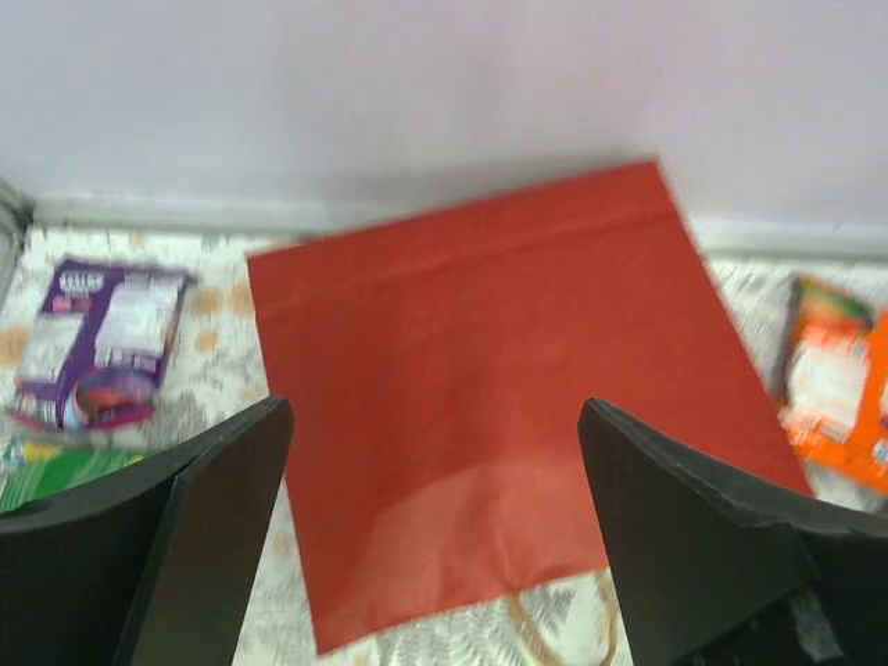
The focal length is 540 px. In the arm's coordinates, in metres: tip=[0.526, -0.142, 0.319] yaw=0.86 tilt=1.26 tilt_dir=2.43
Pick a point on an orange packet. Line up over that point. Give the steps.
Orange packet: pixel (834, 405)
Spot straight below the gripper: (433, 486)
Error right in the picture ≈ 0.324 m
Error up in the picture ≈ 0.073 m
Picture right, in the arm's axes = (cos(yaw), sin(yaw)) = (cos(0.86), sin(0.86)) = (0.652, 0.758)
Picture up, in the arm's axes = (-sin(yaw), cos(yaw)) = (-0.758, 0.652)
Move = error right · picture right + error up · picture up = 0.324 · (0.652, 0.758) + 0.073 · (-0.758, 0.652) = (0.156, 0.293) m
Goal = tip + move = (0.526, -0.142) + (0.156, 0.293) = (0.682, 0.151) m
Length of the move = √(0.156² + 0.293²) = 0.332 m
Lined up to begin with (within 0.02 m)? 0.332 ≥ 0.02, so no
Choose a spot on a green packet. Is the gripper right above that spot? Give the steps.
Green packet: pixel (38, 468)
Spot straight below the gripper: (433, 486)
Error right in the picture ≈ -0.310 m
Error up in the picture ≈ 0.023 m
Picture right, in the arm's axes = (cos(yaw), sin(yaw)) = (cos(0.86), sin(0.86)) = (0.652, 0.758)
Picture up, in the arm's axes = (-sin(yaw), cos(yaw)) = (-0.758, 0.652)
Move = error right · picture right + error up · picture up = -0.310 · (0.652, 0.758) + 0.023 · (-0.758, 0.652) = (-0.220, -0.220) m
Goal = tip + move = (0.526, -0.142) + (-0.220, -0.220) = (0.306, -0.362) m
Length of the move = √((-0.220)² + (-0.220)²) = 0.311 m
Lined up (within 0.02 m)? 0.311 ≥ 0.02, so no
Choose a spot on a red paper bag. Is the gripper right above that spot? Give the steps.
Red paper bag: pixel (439, 343)
Spot straight below the gripper: (433, 486)
Error right in the picture ≈ 0.003 m
Error up in the picture ≈ 0.091 m
Picture right, in the arm's axes = (cos(yaw), sin(yaw)) = (cos(0.86), sin(0.86)) = (0.652, 0.758)
Picture up, in the arm's axes = (-sin(yaw), cos(yaw)) = (-0.758, 0.652)
Move = error right · picture right + error up · picture up = 0.003 · (0.652, 0.758) + 0.091 · (-0.758, 0.652) = (-0.067, 0.062) m
Goal = tip + move = (0.526, -0.142) + (-0.067, 0.062) = (0.459, -0.080) m
Length of the move = √((-0.067)² + 0.062²) = 0.091 m
Lined up (within 0.02 m)? 0.091 ≥ 0.02, so no
